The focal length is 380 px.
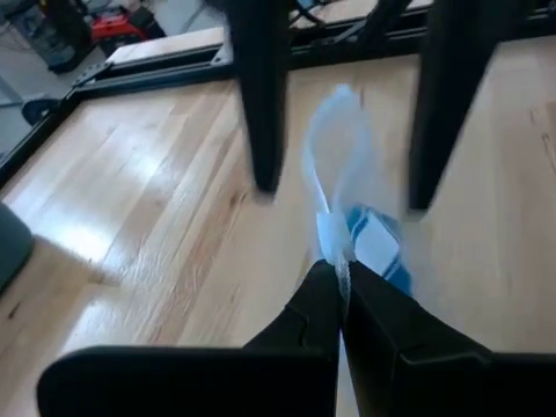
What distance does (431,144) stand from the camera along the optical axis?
85 mm

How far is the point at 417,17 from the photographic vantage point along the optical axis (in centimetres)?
43.9

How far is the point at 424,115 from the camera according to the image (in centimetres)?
8.5

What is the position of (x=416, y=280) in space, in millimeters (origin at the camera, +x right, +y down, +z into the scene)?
(96, 50, 254)

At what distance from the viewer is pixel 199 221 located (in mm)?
369

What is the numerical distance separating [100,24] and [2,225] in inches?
106.18

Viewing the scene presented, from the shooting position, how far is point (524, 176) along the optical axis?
0.276m

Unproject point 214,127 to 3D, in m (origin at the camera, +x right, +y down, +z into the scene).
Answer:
(-0.077, -0.099, 0.469)

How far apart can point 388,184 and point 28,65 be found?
4.324 m

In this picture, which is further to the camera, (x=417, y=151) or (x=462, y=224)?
(x=462, y=224)

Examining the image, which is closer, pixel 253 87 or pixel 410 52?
pixel 253 87

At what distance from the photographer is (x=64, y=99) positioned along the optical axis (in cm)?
64.9

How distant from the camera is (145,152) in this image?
48.8 cm

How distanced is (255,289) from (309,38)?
1.169 feet

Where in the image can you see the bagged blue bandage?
[373, 246]

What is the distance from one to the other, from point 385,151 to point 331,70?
6.84 inches

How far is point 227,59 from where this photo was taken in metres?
0.529

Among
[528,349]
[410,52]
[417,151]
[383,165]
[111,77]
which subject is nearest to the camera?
[417,151]
